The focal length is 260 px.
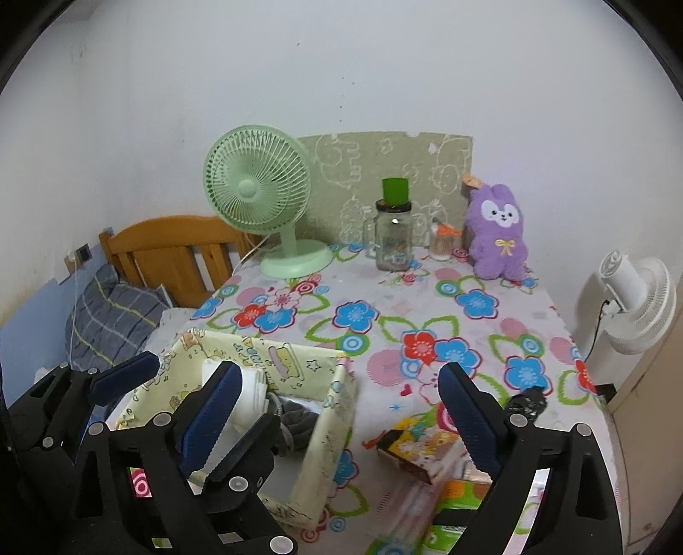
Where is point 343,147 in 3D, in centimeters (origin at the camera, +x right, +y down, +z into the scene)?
(1.0, -33.8, 54.9)

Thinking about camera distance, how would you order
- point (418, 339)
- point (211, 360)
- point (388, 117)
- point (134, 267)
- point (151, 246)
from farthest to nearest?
point (134, 267) → point (151, 246) → point (388, 117) → point (418, 339) → point (211, 360)

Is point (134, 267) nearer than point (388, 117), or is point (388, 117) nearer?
point (388, 117)

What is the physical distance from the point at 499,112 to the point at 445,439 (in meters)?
0.631

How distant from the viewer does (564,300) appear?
59.3cm

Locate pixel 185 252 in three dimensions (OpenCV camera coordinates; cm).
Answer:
(-53.5, -13.8, 79.7)

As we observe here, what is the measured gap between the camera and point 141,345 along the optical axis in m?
0.689

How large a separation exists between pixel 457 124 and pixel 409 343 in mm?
481

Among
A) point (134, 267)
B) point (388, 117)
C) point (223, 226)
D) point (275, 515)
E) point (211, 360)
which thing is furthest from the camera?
point (134, 267)

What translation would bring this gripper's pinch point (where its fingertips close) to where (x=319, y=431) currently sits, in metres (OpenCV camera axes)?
(-0.015, 0.063, 0.040)

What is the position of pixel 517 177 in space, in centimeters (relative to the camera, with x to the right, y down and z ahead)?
(42.1, -27.2, 47.5)

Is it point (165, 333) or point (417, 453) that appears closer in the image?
point (417, 453)

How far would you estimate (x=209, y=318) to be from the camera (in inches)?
18.02

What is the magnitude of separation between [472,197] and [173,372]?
623 mm

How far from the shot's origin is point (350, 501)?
19.2cm

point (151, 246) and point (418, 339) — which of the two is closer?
point (418, 339)

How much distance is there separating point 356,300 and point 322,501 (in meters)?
0.343

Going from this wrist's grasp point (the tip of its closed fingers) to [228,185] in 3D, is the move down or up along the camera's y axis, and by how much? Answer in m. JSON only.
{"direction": "up", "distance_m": 0.228}

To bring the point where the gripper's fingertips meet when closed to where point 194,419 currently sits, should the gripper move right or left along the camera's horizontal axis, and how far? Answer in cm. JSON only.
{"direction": "left", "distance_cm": 5.1}

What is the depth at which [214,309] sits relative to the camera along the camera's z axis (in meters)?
0.482

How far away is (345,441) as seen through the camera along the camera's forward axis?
250 millimetres

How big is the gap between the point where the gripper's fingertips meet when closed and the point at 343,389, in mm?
94

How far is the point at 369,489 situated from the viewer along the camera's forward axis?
0.201 metres

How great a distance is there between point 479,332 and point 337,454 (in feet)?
0.924

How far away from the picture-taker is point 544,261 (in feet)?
1.833

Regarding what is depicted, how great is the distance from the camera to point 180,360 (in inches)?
10.04

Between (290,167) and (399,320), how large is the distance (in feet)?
1.013
